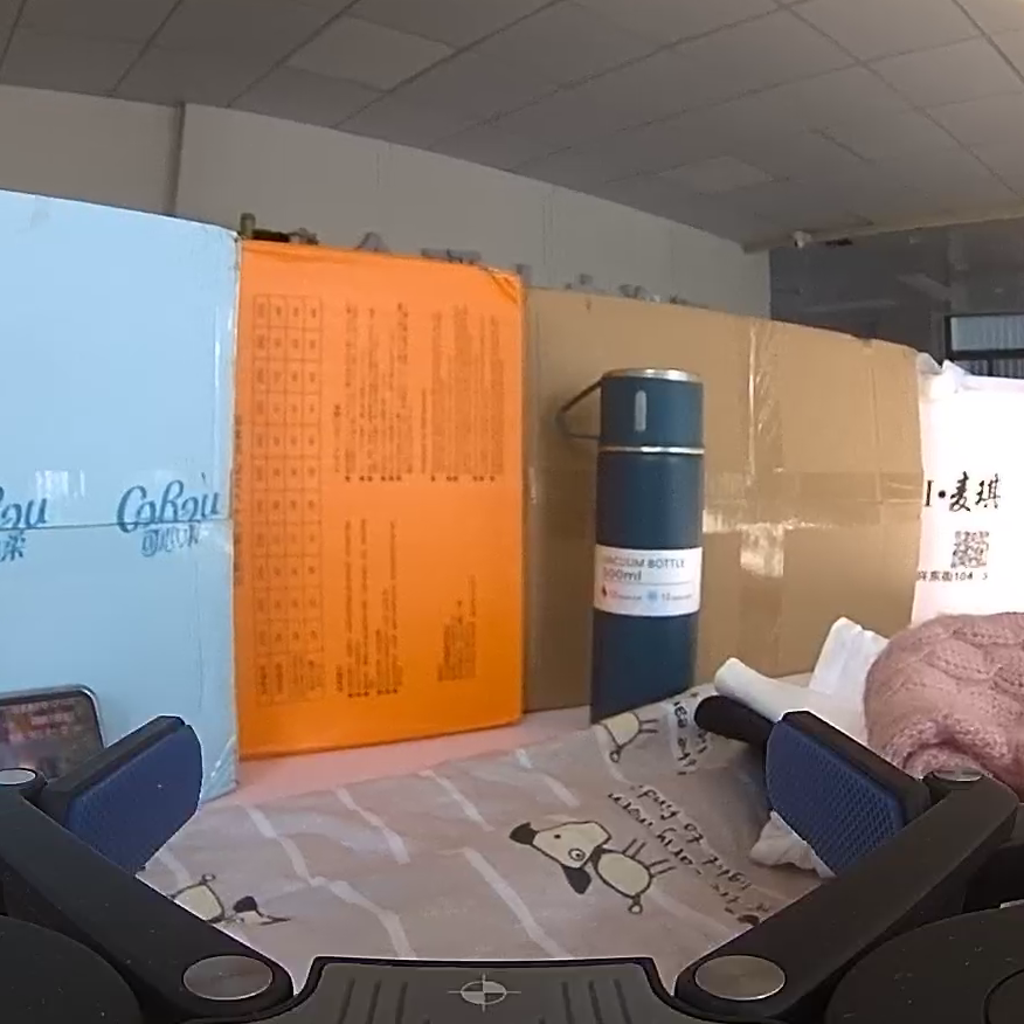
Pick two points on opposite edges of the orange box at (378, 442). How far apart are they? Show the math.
Physical size ≈ 27.7 cm
Edge pixels: (377, 744), (380, 252)
Apparent size = √((380 - 377)² + (744 - 252)²) = 492 px
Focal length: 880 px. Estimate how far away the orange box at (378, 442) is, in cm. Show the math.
Distance from the camera = focal length · physical size / apparent size = 880 · 27.7 / 492 = 49.5 cm
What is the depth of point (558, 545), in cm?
53.7
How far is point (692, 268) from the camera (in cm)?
552.0
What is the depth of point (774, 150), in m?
4.075
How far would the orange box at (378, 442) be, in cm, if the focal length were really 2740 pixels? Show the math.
Distance from the camera = focal length · physical size / apparent size = 2740 · 27.7 / 492 = 154.3 cm
